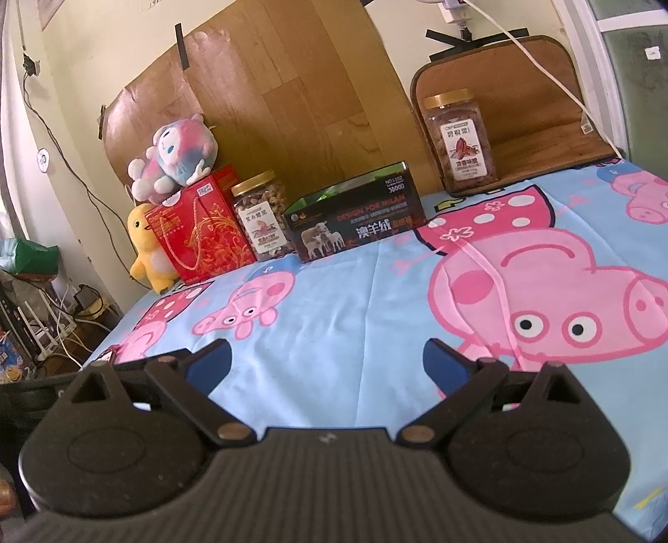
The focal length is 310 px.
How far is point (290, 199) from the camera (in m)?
0.67
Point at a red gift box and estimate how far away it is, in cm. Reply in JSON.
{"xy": [196, 227], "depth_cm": 58.4}
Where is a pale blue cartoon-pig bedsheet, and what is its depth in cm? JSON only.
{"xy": [553, 266], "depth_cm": 22.7}
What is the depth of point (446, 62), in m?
0.45
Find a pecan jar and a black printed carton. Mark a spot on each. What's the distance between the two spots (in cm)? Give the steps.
Pecan jar: at (453, 117), depth ≈ 42.4 cm
Black printed carton: at (367, 208), depth ≈ 42.7 cm
Offset in the image plane ≈ 21.2 cm
Depth offset = 42.7 − 42.4 = 0.3 cm
Distance = √(offset in the image plane² + depth offset²) = √(21.2² + 0.3²) = 21.2 cm
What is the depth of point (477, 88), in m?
0.46
